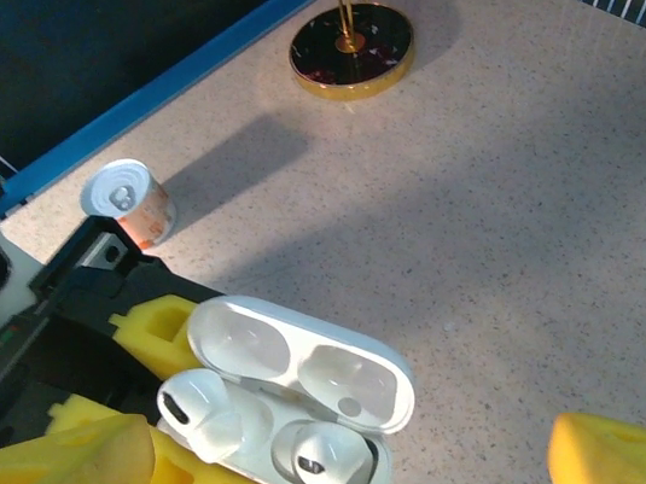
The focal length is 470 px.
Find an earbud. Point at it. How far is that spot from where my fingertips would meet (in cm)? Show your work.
Where the fingertips would meet: at (349, 438), depth ≈ 9.3 cm
Earbud: at (199, 415), depth ≈ 10.8 cm
Forward = object depth − fingertip depth = 10.8 − 9.3 = 1.5 cm
Right of the fingertips ≈ -3.4 cm
Down from the fingertips ≈ 0.1 cm
Distance = √(forward² + right² + down²) = √(1.5² + (-3.4)² + 0.1²) = 3.7 cm
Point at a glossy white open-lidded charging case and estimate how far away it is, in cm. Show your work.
Location: (294, 367)
Opposite edges: (261, 483), (317, 319)
Size in the image = √((317 − 261)² + (483 − 319)²) = 173 px
True size ≈ 4.0 cm
Distance = focal length × true size / size in the image = 470 × 4.0 / 173 = 10.9 cm
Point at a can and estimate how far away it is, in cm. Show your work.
Location: (124, 192)
Opposite edges: (93, 175), (173, 226)
Size in the image = √((173 − 93)² + (226 − 175)²) = 95 px
True size ≈ 9.4 cm
Distance = focal length × true size / size in the image = 470 × 9.4 / 95 = 46.5 cm
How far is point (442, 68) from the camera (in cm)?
55.8
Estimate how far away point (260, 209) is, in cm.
50.5
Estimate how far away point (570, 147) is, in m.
0.475
